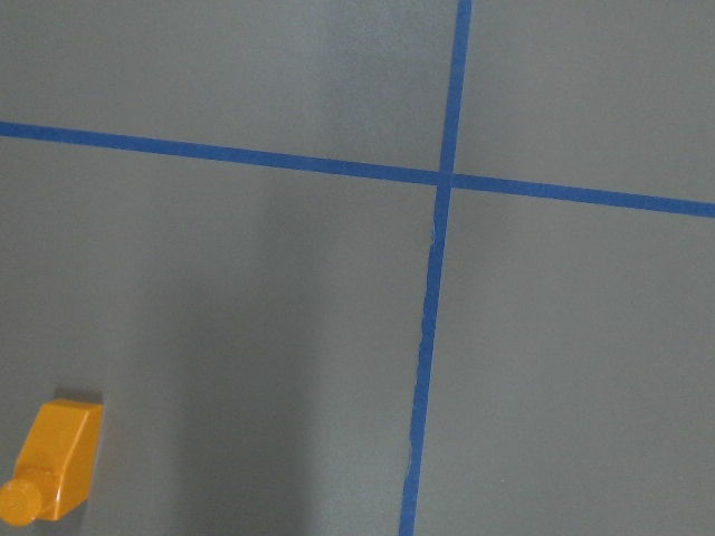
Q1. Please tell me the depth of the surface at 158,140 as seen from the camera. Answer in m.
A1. roughly 0.358 m

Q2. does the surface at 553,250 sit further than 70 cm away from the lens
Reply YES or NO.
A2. NO

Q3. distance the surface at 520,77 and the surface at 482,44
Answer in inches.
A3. roughly 1.4 in

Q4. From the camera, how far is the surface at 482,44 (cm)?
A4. roughly 36.5 cm

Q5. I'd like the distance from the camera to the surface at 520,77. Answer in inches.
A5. roughly 14.3 in

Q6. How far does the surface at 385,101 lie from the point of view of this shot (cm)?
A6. roughly 36.2 cm

